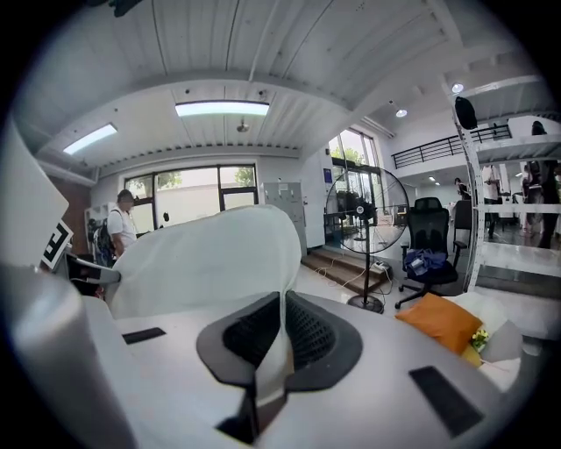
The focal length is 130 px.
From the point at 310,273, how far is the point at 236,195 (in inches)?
115.49

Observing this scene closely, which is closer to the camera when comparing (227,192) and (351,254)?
(351,254)

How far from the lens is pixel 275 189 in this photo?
3.325m

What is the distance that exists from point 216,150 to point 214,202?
4.669 feet

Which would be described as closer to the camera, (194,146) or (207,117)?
(207,117)

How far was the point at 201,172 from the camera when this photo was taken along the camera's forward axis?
10.989ft

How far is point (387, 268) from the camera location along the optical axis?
1920mm

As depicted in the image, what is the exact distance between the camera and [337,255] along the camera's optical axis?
10.019 feet

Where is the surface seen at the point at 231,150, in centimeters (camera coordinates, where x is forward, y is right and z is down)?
(319.2, -144.6, -201.2)

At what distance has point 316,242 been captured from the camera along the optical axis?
3.860 metres

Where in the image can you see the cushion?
(206, 259)

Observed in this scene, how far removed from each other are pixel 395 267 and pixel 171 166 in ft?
18.660

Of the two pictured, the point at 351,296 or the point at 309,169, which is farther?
the point at 309,169

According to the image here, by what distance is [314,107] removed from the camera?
2119mm

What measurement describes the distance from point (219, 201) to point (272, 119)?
8.293 ft

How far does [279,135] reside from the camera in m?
3.063

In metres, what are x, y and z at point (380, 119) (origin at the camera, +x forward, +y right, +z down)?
(5.137, 5.116, -5.664)

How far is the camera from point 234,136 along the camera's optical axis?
280.6cm
